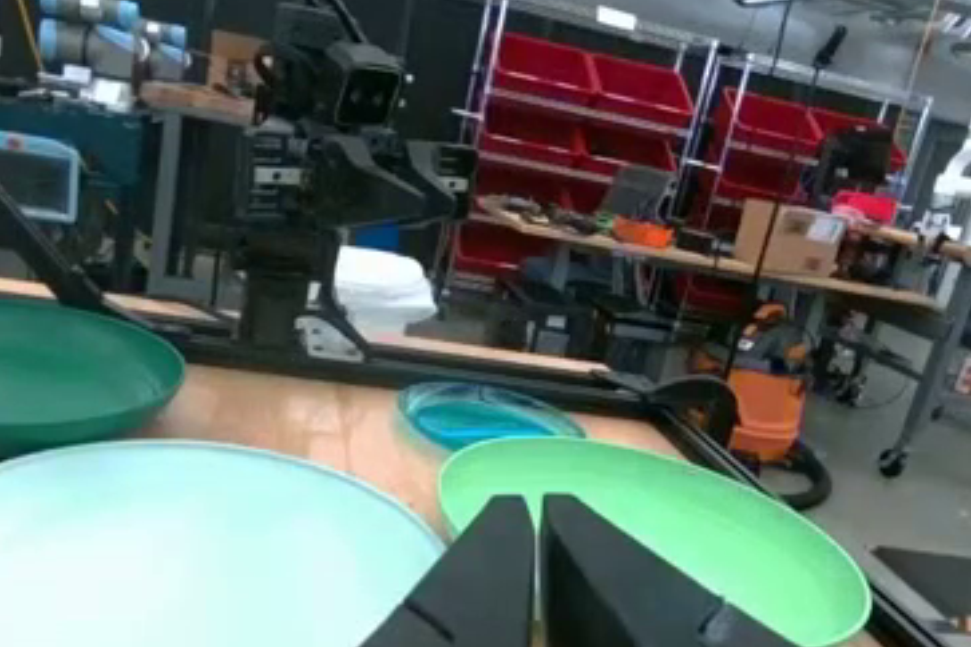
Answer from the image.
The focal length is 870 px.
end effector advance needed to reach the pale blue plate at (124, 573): 25.6 cm.
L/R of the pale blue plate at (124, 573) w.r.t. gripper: Left.
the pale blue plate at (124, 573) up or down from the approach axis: Down.
